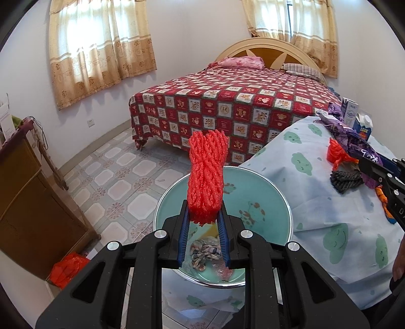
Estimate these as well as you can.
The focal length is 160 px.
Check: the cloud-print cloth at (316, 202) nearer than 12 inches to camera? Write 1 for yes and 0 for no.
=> 1
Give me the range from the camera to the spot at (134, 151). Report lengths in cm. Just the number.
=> 154.6
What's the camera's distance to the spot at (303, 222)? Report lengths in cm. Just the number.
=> 20.5
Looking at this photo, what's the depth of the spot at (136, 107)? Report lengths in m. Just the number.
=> 1.198
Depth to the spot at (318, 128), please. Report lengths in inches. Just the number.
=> 15.3
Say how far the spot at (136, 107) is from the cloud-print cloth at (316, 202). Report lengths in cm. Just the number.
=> 137.8
